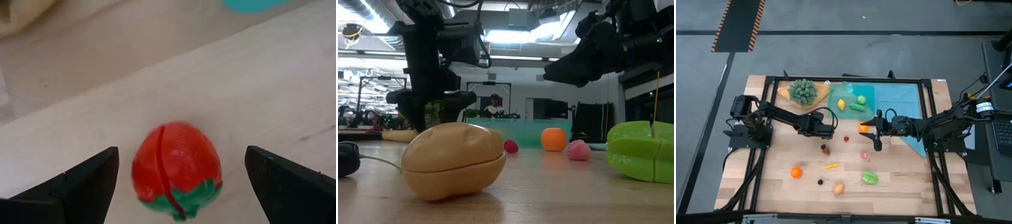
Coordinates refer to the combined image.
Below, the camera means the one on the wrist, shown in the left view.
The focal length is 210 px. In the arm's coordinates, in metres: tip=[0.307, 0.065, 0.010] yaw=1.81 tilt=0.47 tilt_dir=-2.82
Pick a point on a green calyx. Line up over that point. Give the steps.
Green calyx: pixel (192, 198)
Where the gripper would land: (177, 155)
Error right in the image ≈ 0.006 m
Error up in the image ≈ -0.018 m
Image right, in the arm's axes = (cos(yaw), sin(yaw)) = (cos(1.81), sin(1.81)) = (-0.237, 0.972)
Image up, in the arm's axes = (-sin(yaw), cos(yaw)) = (-0.972, -0.237)
Move = error right * image right + error up * image up = 0.006 * (-0.237, 0.972) + (-0.018) * (-0.972, -0.237) = (0.016, 0.010) m
Goal = tip + move = (0.307, 0.065) + (0.016, 0.010) = (0.323, 0.075) m
Length of the move = sqrt(0.016^2 + 0.010^2) = 0.019 m
Lined up before moving (within 0.02 m)? 0.019 < 0.02, so yes
